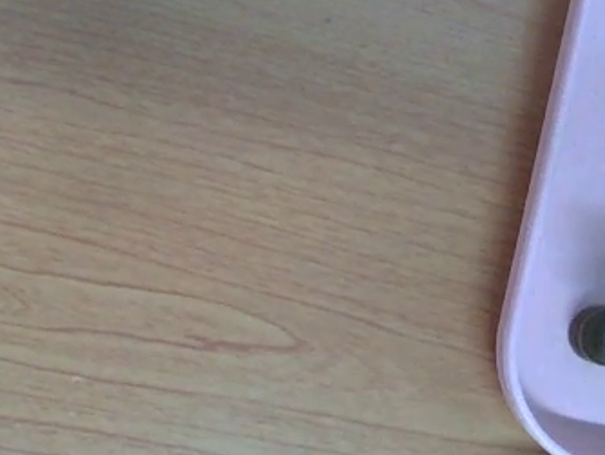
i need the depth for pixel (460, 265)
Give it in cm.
20.5 cm
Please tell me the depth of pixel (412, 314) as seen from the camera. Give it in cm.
20.1 cm
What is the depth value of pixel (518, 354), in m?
0.204 m
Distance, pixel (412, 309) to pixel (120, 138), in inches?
3.6 in
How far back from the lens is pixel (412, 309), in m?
0.201 m
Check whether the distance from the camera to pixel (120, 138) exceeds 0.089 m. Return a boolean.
True
